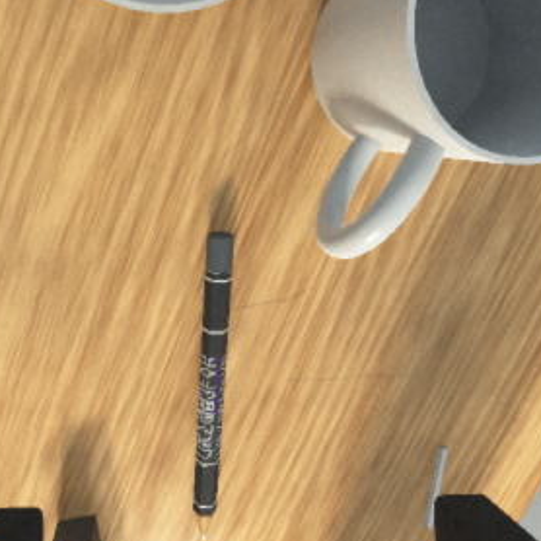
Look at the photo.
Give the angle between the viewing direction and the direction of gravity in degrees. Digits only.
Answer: 20
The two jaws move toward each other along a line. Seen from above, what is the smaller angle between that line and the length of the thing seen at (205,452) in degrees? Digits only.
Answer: 86
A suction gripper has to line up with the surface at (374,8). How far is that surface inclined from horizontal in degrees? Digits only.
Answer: 90
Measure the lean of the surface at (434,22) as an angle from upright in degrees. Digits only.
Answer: 90
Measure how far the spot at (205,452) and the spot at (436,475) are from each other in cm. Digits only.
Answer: 12
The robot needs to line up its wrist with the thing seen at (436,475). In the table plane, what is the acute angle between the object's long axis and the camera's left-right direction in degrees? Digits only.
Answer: 85
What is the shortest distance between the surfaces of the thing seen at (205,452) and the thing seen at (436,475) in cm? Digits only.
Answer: 11
